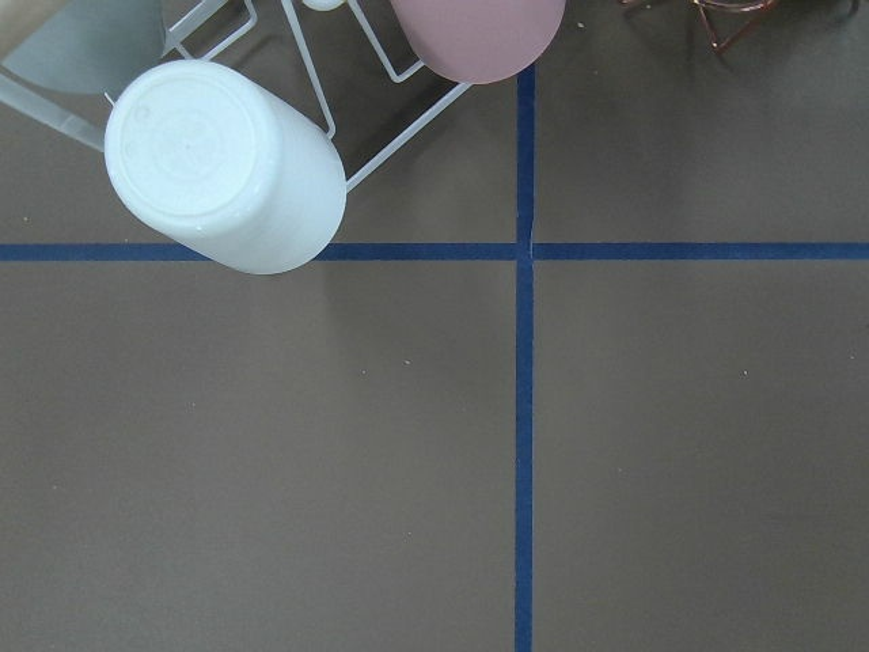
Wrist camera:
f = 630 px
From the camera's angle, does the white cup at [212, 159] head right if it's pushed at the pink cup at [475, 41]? yes
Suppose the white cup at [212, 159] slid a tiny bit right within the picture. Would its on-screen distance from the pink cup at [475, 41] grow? no
